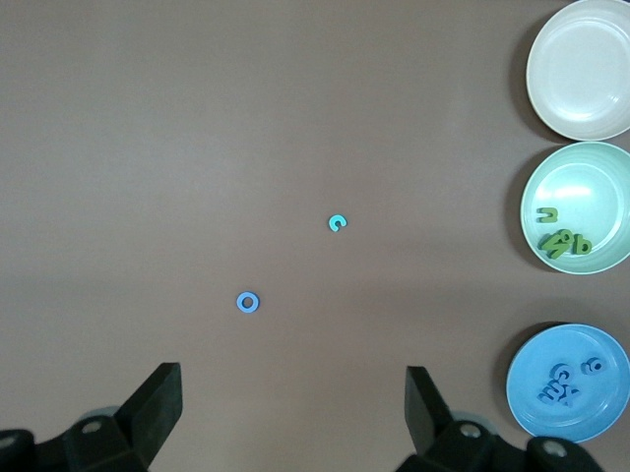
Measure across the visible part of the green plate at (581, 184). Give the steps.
Actual size ≈ 19.4 cm
Opposite edges: (575, 144), (575, 273)
Size in the image = 273 - 144 = 129 px
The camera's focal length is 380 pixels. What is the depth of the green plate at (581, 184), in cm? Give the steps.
Depth = focal length * actual size / size in the image = 380 * 19.4 / 129 = 57.1 cm
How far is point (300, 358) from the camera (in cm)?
60.3
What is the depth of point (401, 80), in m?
0.562
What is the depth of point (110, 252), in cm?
57.9
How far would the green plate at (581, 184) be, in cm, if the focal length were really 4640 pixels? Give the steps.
Depth = focal length * actual size / size in the image = 4640 * 19.4 / 129 = 697.8 cm
